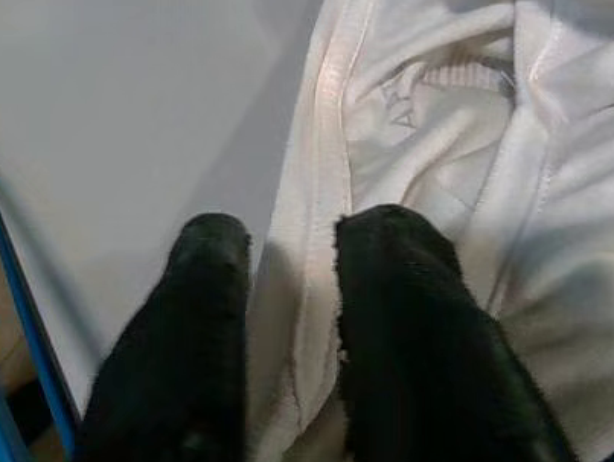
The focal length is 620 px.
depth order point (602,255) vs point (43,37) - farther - point (43,37)
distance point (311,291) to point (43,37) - 13.2 centimetres
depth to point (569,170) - 14.0 centimetres
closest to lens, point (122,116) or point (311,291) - point (311,291)
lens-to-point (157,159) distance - 17.9 centimetres
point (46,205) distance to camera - 17.1 centimetres
